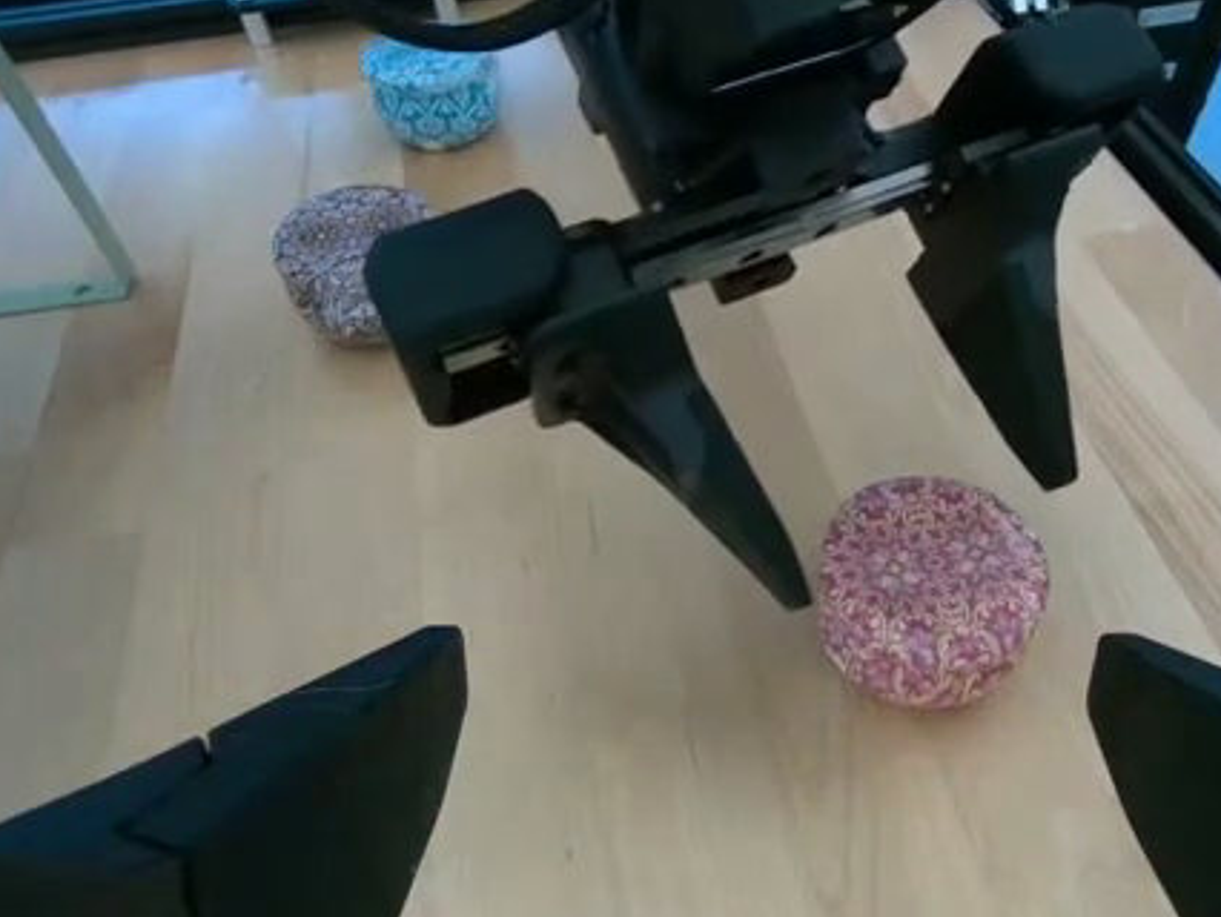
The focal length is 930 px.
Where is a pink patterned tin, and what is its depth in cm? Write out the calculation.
Location: (930, 588)
Edge pixels: (932, 477), (932, 709)
Size in the image = 709 - 477 = 232 px
True size ≈ 6.7 cm
Depth = focal length · true size / size in the image = 930 · 6.7 / 232 = 26.9 cm
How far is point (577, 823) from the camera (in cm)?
25.5
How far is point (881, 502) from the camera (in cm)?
26.9
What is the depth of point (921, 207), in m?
0.245
